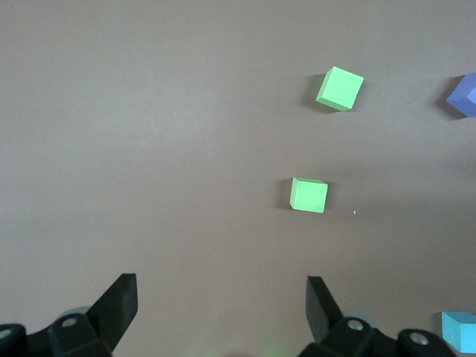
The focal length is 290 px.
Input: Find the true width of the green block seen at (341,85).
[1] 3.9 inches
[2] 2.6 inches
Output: 2
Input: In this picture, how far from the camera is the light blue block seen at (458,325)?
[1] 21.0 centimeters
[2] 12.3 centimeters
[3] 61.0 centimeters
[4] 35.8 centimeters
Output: 3
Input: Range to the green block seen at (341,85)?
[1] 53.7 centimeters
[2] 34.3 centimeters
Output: 1
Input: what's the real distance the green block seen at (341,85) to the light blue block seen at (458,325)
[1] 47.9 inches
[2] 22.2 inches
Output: 2
